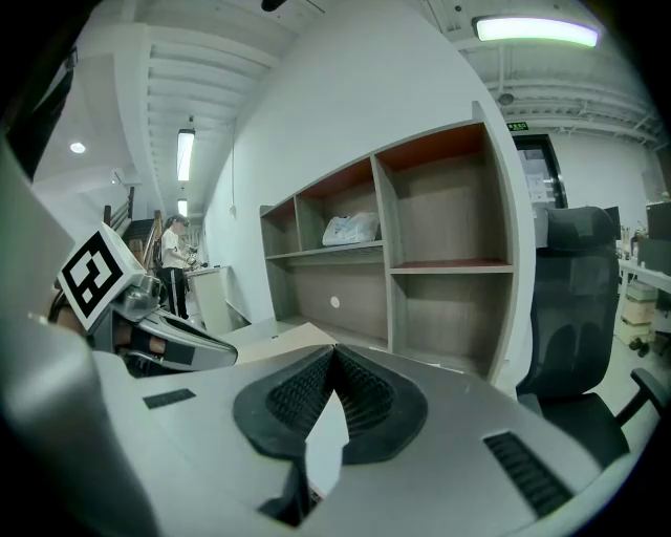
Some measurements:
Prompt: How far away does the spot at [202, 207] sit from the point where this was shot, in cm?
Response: Estimated at 353.3 centimeters.

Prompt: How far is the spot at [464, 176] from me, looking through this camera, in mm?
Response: It's 293 millimeters away.

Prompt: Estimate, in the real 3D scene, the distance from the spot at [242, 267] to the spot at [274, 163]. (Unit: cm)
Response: ~110.8 centimeters

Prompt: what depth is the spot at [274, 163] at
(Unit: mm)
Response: The depth is 844 millimeters.

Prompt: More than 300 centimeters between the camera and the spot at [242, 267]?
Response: No

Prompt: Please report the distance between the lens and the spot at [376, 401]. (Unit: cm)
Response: Approximately 6.1 centimeters.

